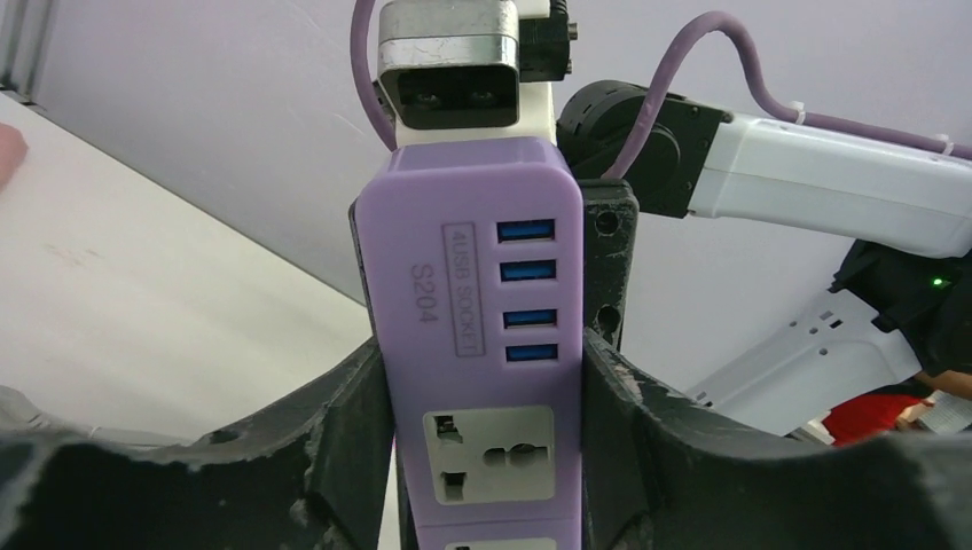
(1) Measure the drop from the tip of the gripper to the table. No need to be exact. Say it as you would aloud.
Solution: twenty-seven centimetres
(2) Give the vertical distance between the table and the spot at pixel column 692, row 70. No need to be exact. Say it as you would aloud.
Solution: forty-three centimetres
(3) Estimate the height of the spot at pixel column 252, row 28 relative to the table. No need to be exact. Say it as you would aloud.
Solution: nineteen centimetres
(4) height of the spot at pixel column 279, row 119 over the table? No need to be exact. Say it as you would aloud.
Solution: twelve centimetres
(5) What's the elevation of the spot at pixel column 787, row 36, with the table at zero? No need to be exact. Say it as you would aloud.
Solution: fifty-two centimetres
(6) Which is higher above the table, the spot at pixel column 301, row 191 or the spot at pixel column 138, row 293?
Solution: the spot at pixel column 301, row 191
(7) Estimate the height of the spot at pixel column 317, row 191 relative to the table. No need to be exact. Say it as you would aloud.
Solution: six centimetres
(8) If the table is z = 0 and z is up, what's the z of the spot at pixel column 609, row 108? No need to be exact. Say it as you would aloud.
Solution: thirty-four centimetres
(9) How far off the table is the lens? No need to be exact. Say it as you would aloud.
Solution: thirty-three centimetres
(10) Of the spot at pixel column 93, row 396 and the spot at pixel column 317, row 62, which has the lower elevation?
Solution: the spot at pixel column 93, row 396
